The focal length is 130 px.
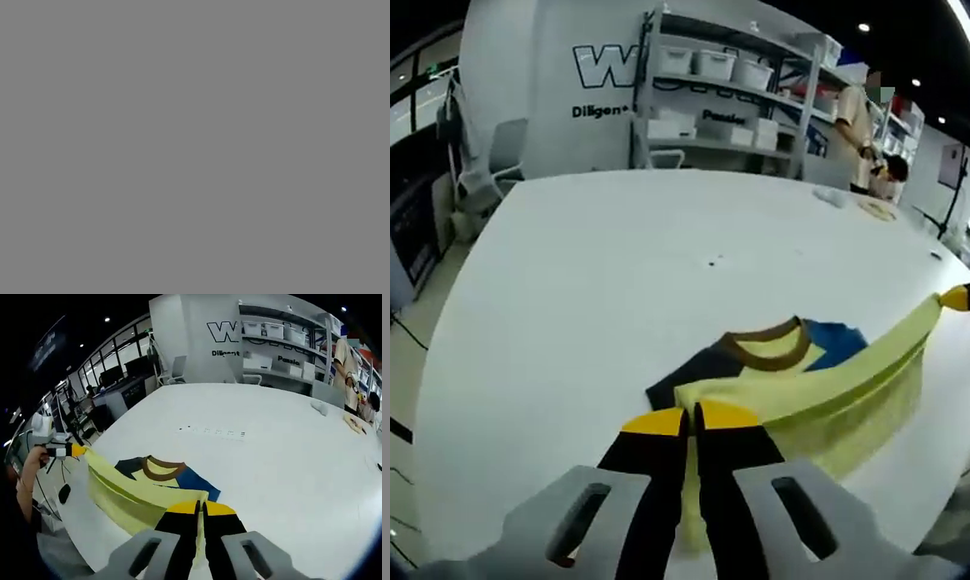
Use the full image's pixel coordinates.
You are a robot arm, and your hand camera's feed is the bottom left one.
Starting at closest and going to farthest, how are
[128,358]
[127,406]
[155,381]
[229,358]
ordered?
[229,358] < [127,406] < [155,381] < [128,358]

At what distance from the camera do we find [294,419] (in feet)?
1.416

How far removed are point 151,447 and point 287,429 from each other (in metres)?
0.508

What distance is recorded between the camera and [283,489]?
239 mm

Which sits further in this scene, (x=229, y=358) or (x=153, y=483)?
(x=229, y=358)

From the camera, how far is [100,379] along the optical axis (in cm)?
179.4

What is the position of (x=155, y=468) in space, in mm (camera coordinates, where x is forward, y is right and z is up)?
(338, -119, -72)

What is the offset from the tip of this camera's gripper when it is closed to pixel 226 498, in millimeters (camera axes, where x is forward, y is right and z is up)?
(129, 53, -66)

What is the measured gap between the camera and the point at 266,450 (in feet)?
1.112

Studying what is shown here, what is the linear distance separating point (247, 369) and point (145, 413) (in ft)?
5.179

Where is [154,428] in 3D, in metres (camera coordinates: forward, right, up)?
(0.501, -0.181, 0.060)

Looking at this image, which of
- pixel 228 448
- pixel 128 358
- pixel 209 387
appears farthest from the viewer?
pixel 128 358

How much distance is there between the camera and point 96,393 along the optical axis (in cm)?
195.0

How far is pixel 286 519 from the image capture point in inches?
7.26

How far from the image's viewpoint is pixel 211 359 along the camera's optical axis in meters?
2.048

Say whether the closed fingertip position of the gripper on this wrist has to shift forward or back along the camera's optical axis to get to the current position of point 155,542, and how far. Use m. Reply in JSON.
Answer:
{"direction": "back", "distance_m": 0.076}

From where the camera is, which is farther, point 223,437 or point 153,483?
point 223,437

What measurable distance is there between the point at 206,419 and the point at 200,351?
223.8 cm

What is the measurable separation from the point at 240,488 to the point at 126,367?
3.978m

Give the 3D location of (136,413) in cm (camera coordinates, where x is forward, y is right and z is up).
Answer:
(65.7, -35.6, 17.5)

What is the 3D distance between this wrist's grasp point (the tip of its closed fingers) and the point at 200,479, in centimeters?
17.2

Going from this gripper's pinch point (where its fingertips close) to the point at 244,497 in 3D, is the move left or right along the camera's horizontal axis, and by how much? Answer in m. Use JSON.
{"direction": "right", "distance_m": 0.093}

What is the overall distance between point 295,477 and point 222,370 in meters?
2.421

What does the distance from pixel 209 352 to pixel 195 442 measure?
7.682 ft

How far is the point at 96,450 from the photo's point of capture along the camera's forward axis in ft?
1.503

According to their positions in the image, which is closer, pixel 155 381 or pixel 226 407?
pixel 226 407

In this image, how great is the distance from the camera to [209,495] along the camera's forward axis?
0.262 metres
